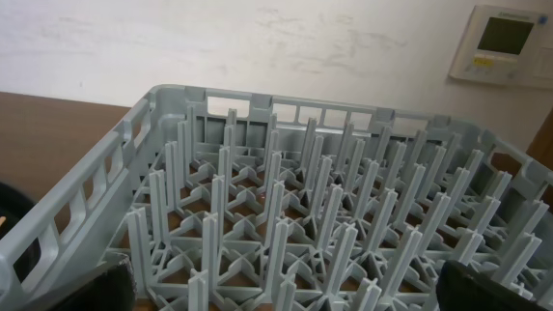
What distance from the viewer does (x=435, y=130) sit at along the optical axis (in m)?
0.497

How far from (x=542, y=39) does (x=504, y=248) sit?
17.22 inches

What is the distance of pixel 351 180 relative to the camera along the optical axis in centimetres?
42.5

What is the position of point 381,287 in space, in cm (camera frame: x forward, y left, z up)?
(28.0, -9.6, -12.0)

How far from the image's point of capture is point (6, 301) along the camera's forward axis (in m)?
0.175

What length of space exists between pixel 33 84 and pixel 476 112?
86.4cm

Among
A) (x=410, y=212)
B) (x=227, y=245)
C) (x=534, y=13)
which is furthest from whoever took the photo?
(x=534, y=13)

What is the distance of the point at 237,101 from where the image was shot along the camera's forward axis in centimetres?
61.3

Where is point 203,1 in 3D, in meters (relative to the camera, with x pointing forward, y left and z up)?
(0.531, 0.123, 0.259)

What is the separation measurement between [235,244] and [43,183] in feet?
0.849

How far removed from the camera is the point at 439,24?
547 millimetres

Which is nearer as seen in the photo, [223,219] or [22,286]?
[22,286]

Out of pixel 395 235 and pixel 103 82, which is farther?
pixel 103 82

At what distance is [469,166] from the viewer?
0.432 metres

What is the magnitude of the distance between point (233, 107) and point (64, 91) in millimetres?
320

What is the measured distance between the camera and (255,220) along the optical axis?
346 mm

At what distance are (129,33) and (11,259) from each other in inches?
18.83

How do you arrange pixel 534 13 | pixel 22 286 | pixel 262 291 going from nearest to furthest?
pixel 22 286
pixel 262 291
pixel 534 13

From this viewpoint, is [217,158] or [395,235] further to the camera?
[217,158]

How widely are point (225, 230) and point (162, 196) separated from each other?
3.09 inches

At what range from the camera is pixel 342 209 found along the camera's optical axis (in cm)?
39.3

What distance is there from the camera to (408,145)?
494 mm

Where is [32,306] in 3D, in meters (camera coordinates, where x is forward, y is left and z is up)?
(0.064, 0.050, -0.031)
